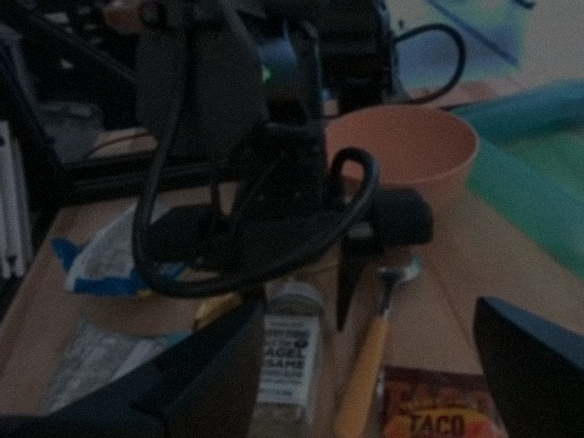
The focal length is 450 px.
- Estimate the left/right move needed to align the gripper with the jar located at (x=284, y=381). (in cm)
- Roughly 4.3cm to the left.
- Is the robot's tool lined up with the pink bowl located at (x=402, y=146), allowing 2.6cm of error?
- Nope.
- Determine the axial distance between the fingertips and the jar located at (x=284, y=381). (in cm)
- About 12.9cm.
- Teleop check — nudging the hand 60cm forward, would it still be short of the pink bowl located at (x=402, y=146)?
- Nope.
